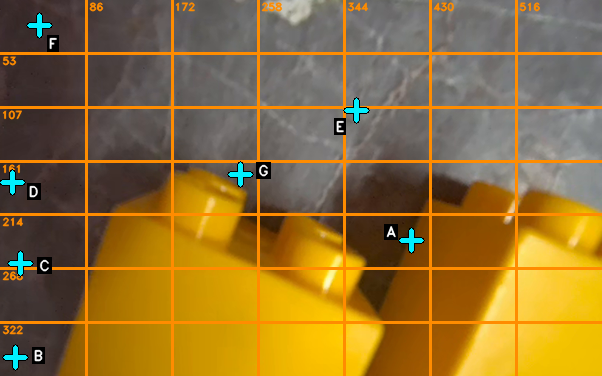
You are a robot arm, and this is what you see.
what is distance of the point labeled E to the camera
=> 3 inches
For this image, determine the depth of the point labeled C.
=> 3 inches
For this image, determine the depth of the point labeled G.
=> 3 inches
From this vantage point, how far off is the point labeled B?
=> 3 inches
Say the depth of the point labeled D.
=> 3 inches
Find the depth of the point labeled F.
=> 3 inches
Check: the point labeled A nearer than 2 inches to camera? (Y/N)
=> N
